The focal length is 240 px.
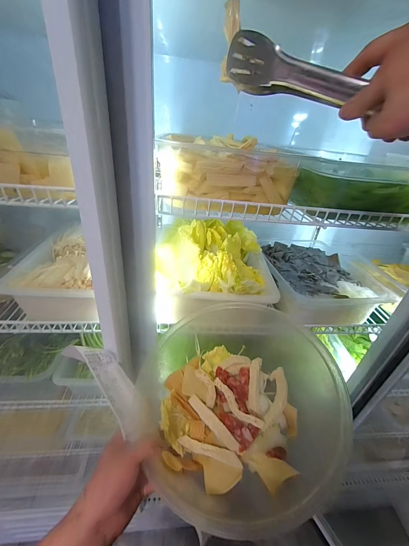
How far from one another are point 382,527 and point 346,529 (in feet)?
0.645

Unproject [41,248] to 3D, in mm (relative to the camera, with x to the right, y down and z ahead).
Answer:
(-399, -61, 583)

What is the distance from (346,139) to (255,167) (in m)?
0.585

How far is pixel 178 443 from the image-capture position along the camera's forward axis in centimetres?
35.1

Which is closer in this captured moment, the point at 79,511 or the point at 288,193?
the point at 79,511

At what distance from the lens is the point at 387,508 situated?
1036 millimetres

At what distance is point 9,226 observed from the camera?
0.755m

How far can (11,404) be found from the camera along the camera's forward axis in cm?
62.0

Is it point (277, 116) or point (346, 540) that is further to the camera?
point (346, 540)

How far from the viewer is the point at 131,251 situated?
0.369 meters

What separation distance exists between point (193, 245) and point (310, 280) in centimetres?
32.2

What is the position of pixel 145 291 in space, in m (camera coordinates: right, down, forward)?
(-0.101, 0.032, 0.406)

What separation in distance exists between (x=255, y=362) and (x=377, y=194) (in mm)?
362

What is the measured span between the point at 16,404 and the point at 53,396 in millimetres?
88

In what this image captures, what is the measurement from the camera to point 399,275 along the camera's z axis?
2.534 ft

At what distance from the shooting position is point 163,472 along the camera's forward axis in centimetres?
29.1

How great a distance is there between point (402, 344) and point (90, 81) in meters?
0.700

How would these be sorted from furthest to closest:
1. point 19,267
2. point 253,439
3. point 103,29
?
point 19,267 → point 253,439 → point 103,29

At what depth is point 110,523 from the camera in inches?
10.03

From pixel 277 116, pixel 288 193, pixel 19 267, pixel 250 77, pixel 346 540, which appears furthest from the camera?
pixel 346 540

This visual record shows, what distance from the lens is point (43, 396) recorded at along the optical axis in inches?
24.86

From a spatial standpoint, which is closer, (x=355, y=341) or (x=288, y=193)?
(x=288, y=193)

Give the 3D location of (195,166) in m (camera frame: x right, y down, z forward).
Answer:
(-0.014, -0.161, 0.358)
